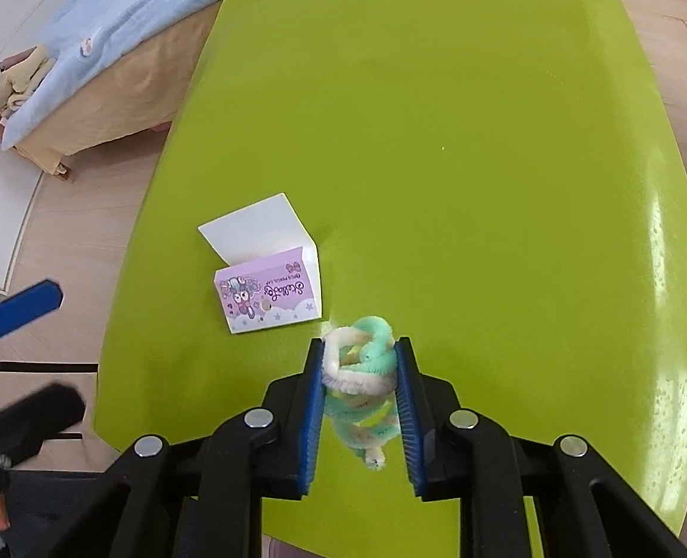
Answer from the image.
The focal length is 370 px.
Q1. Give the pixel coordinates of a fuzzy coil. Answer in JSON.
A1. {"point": [360, 387]}

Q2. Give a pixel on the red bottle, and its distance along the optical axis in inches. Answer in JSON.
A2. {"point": null, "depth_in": null}

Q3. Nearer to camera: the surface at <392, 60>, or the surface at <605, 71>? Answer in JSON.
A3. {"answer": "surface at <605, 71>"}

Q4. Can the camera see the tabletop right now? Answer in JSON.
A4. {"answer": true}

